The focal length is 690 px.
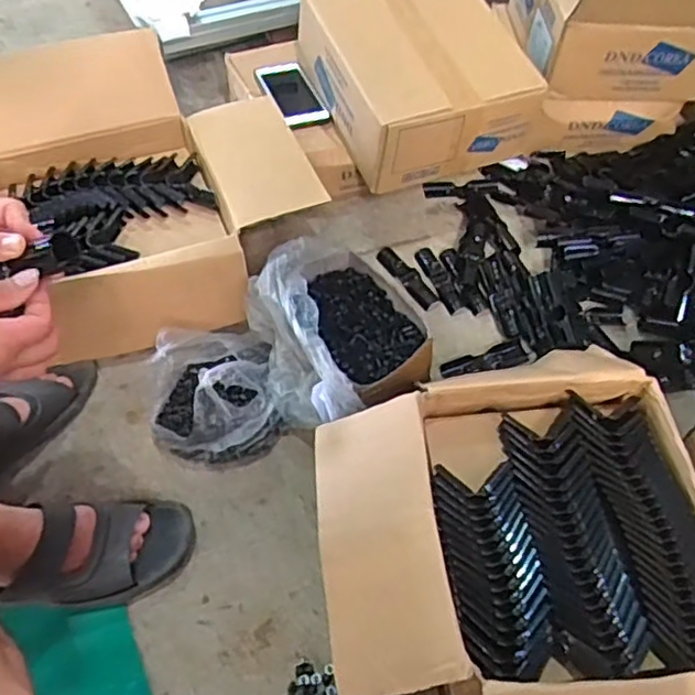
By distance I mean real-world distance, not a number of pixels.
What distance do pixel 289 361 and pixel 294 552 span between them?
24.3cm

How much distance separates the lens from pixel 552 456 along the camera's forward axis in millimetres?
756

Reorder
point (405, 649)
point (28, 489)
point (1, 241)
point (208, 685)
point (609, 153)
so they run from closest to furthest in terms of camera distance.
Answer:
point (1, 241)
point (405, 649)
point (208, 685)
point (28, 489)
point (609, 153)

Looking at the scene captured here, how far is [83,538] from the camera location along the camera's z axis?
0.76 m

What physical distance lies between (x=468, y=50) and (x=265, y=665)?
0.89 meters

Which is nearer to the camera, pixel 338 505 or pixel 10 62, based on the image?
pixel 338 505

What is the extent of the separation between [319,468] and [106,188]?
528 mm

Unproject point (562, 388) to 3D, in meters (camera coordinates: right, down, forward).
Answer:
(0.258, 0.049, 0.821)

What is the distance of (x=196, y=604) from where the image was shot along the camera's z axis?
0.78m

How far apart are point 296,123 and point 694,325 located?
663mm

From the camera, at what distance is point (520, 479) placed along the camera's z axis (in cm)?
75.1

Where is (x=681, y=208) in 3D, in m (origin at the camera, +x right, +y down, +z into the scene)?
(0.502, -0.208, 1.018)

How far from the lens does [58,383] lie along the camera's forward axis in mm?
906

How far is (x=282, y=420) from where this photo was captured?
887 millimetres

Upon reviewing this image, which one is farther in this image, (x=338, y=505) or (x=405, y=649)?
(x=338, y=505)

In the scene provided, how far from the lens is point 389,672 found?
65.1 centimetres

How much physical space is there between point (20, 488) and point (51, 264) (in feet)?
1.26

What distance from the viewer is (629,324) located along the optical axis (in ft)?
3.26

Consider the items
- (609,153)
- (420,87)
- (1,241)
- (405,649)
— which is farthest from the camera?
(609,153)

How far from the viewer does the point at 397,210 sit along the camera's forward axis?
1.14m

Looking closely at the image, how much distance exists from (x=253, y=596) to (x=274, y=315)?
0.34 metres

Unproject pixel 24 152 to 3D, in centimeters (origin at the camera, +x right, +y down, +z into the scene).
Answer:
(-46.4, -28.1, 102.0)

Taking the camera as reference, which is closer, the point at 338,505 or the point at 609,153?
the point at 338,505
